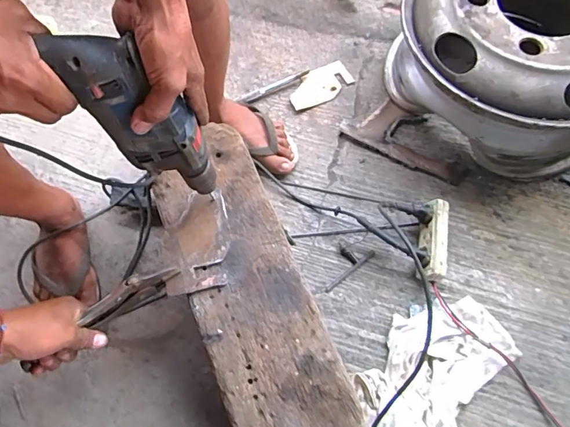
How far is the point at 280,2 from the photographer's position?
103.9cm

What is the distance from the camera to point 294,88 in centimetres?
91.7

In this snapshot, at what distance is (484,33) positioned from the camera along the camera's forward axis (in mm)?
675

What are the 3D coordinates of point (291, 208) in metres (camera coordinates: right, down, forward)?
(0.011, -0.010, 0.790)

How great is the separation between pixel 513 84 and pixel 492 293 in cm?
33.6

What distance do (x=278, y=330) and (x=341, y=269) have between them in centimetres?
22.8

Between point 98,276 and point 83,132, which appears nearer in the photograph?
point 98,276

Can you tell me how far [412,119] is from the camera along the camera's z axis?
87.1cm

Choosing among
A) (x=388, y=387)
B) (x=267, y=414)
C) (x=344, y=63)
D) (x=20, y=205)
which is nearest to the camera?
(x=267, y=414)

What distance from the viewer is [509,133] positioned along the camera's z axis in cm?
72.4

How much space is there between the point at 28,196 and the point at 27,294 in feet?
0.691

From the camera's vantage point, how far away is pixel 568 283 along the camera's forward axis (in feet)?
2.345

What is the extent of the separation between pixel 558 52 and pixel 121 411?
0.864 metres

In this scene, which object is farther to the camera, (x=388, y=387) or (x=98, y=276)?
(x=98, y=276)

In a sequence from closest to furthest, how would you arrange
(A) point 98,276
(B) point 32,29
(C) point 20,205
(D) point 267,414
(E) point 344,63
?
(B) point 32,29 < (D) point 267,414 < (C) point 20,205 < (A) point 98,276 < (E) point 344,63

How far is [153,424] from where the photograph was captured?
25.17 inches

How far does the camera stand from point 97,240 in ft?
2.539

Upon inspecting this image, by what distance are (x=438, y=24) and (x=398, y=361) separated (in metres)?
0.546

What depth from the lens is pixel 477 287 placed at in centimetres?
71.6

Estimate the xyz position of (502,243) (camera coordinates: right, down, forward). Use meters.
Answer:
(0.381, 0.052, 0.749)

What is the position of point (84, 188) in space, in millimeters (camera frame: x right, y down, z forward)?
(-388, -48, 828)

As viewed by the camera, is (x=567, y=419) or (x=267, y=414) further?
(x=567, y=419)

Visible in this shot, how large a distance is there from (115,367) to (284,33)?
2.595 feet
